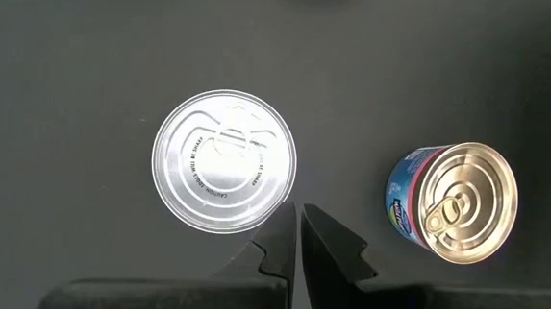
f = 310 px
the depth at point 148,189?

20.4 centimetres

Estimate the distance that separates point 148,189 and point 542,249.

36.2 centimetres

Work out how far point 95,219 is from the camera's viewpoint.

19.6 centimetres

